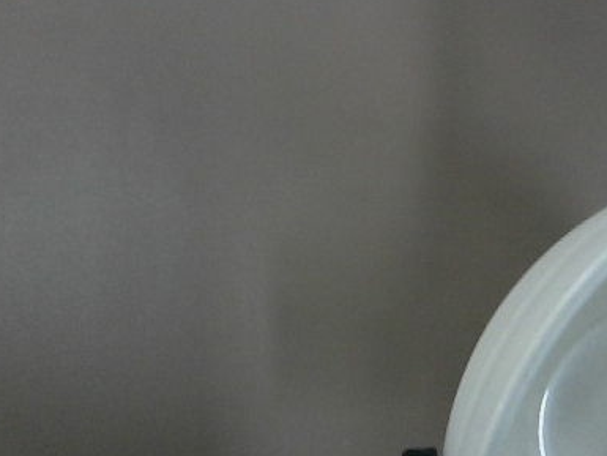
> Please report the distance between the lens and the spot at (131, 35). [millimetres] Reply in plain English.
Seen from the camera, the spot at (131, 35) lies at a depth of 201 mm.
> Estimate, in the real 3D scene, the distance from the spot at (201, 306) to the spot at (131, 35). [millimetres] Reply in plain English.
A string stretched from the spot at (201, 306) to the spot at (131, 35) would measure 75 mm.
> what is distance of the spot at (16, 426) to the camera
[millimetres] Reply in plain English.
Looking through the camera, the spot at (16, 426) is about 208 mm away.
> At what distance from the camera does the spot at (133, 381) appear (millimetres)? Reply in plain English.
The picture puts the spot at (133, 381) at a depth of 209 mm.
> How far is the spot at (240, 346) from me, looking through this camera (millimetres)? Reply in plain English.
From the lens, the spot at (240, 346) is about 211 mm away.
